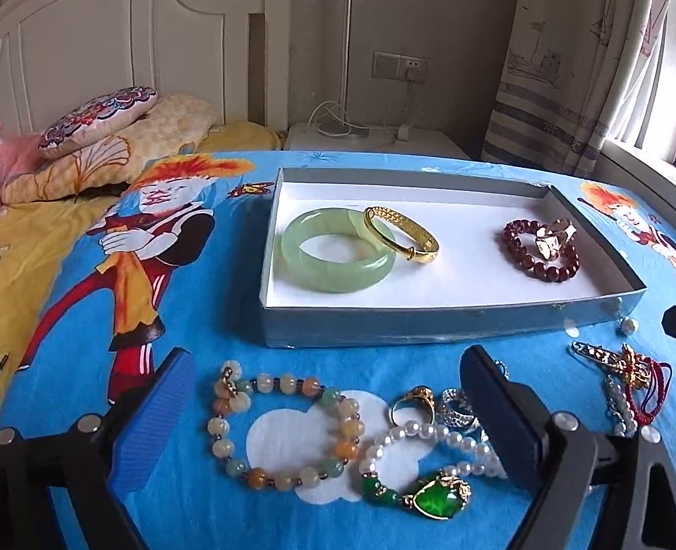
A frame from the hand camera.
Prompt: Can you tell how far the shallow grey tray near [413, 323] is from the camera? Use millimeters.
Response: Around 175 mm.

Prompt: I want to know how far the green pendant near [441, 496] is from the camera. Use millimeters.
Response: Around 118 mm.

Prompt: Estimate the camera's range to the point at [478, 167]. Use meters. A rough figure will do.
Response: Around 0.42 m.

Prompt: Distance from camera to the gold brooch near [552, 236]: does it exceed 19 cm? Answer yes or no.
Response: Yes.

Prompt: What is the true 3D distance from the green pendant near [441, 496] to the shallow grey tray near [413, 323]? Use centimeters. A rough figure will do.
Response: Around 9 cm.

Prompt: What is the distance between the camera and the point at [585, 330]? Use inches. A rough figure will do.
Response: Around 8 in.

